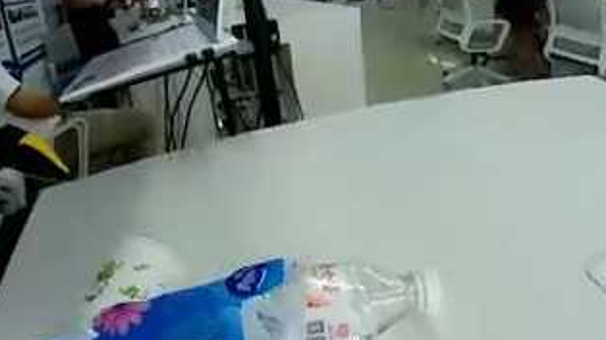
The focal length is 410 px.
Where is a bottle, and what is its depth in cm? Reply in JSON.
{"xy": [356, 300], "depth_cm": 25.3}
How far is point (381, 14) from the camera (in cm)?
498.3
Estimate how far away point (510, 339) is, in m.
0.255
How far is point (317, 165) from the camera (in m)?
0.514
